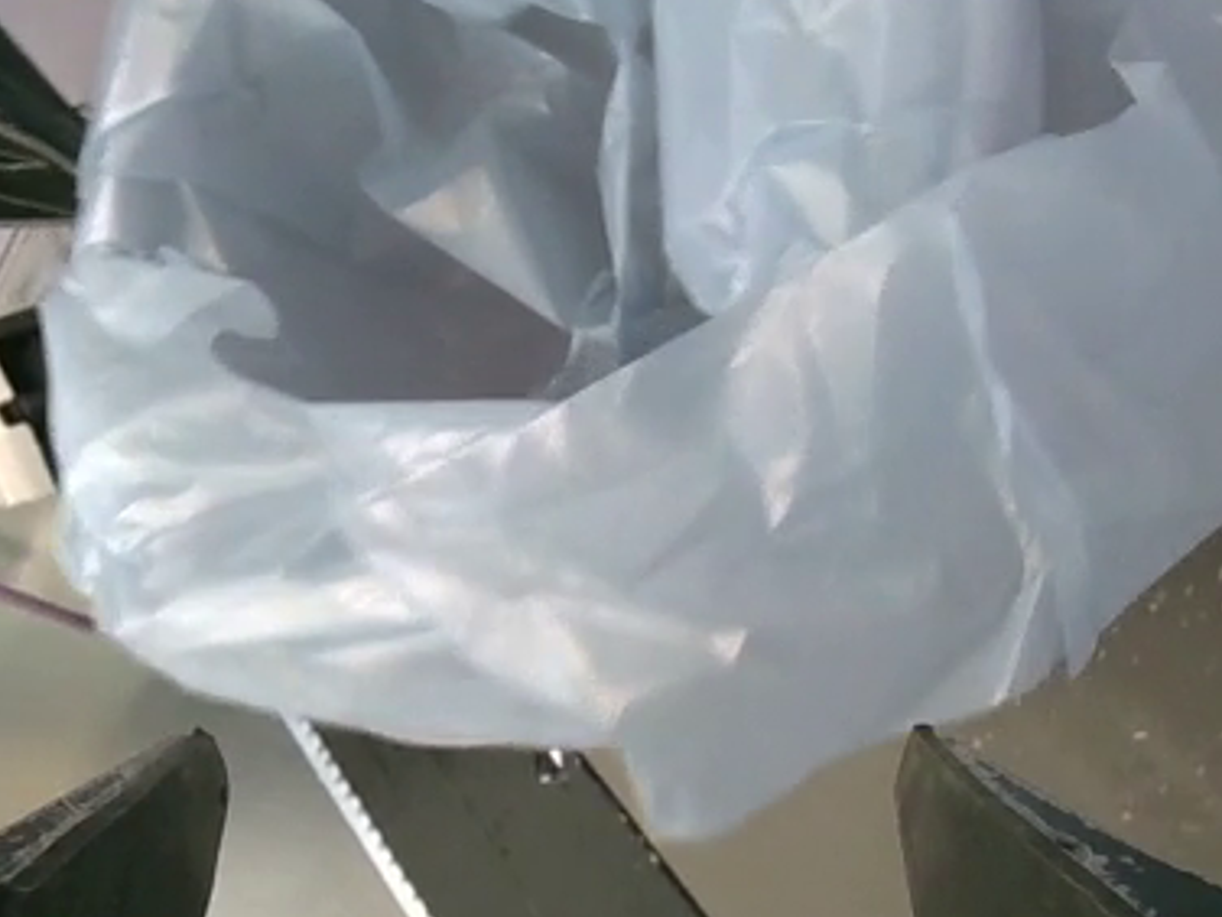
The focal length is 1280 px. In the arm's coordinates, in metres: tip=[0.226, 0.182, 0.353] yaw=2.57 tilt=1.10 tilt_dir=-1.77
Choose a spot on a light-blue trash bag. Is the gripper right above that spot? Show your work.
Light-blue trash bag: pixel (846, 199)
Going straight down, the gripper lands at: (692, 755)
Error right in the image ~ 0.014 m
Error up in the image ~ 0.083 m
Image right, in the arm's axes = (cos(yaw), sin(yaw)) = (cos(2.57), sin(2.57)) = (-0.841, 0.541)
Image up, in the arm's axes = (-sin(yaw), cos(yaw)) = (-0.541, -0.841)
Move = error right * image right + error up * image up = 0.014 * (-0.841, 0.541) + 0.083 * (-0.541, -0.841) = (-0.057, -0.062) m
Goal = tip + move = (0.226, 0.182) + (-0.057, -0.062) = (0.169, 0.120) m
Length of the move = sqrt((-0.057)**2 + (-0.062)**2) = 0.084 m
Lined up (within 0.02 m)? 0.084 >= 0.02, so no
